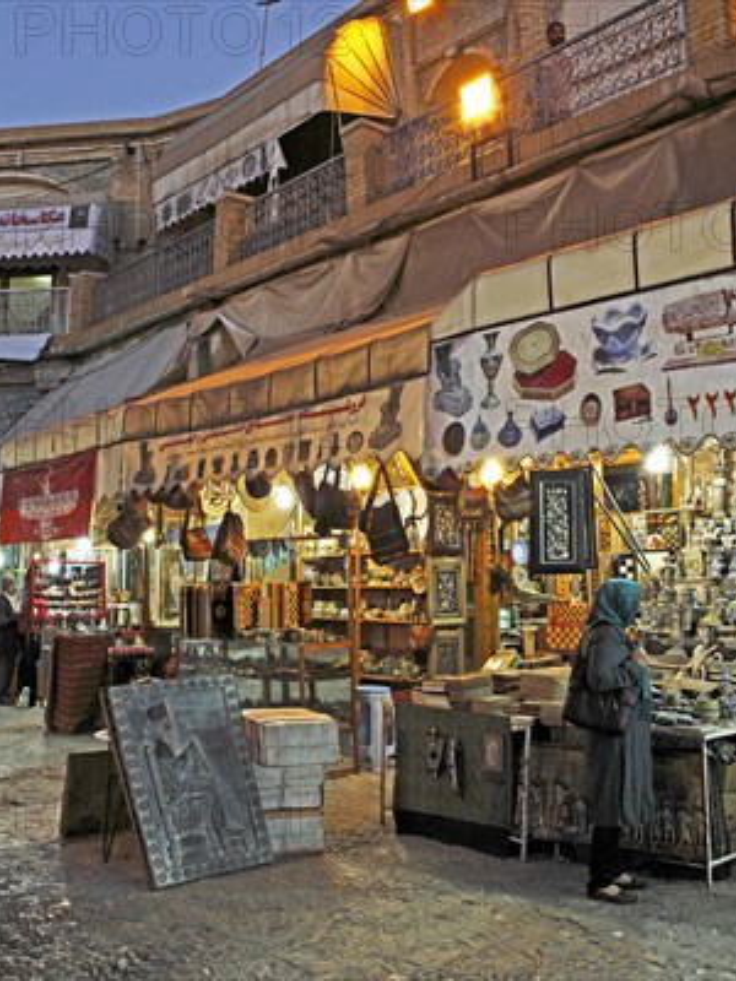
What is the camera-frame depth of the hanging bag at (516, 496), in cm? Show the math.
Edge pixels: (516, 477), (516, 521)
Actual size across the line of sight ~ 32.5 cm
Apparent size = 521 - 477 = 44 px
Focal length ~ 1040 px
Depth = focal length * actual size / apparent size = 1040 * 32.5 / 44 = 768.2 cm
